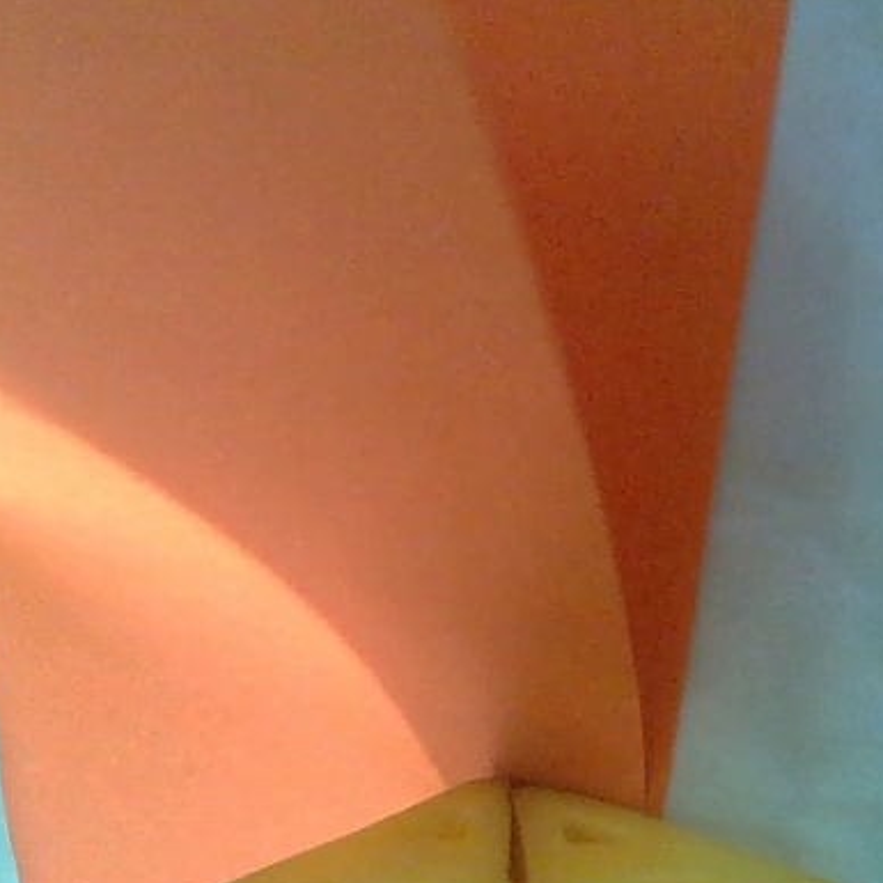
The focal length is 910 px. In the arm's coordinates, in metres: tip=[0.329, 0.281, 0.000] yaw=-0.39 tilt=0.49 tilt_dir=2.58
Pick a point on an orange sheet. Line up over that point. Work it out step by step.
Orange sheet: pixel (159, 232)
Where the gripper would land: (536, 825)
Offset right in the picture: about -0.034 m
Offset up in the picture: about 0.059 m
Picture right, in the arm's axes = (cos(yaw), sin(yaw)) = (cos(-0.39), sin(-0.39)) = (0.925, -0.380)
Picture up, in the arm's axes = (-sin(yaw), cos(yaw)) = (0.380, 0.925)
Move = offset right * picture right + offset up * picture up = -0.034 * (0.925, -0.380) + 0.059 * (0.380, 0.925) = (-0.009, 0.067) m
Goal = tip + move = (0.329, 0.281) + (-0.009, 0.067) = (0.320, 0.348) m
Length of the move = sqrt((-0.009)^2 + 0.067^2) = 0.068 m
Lined up to begin with (within 0.02 m)? 0.068 >= 0.02, so no
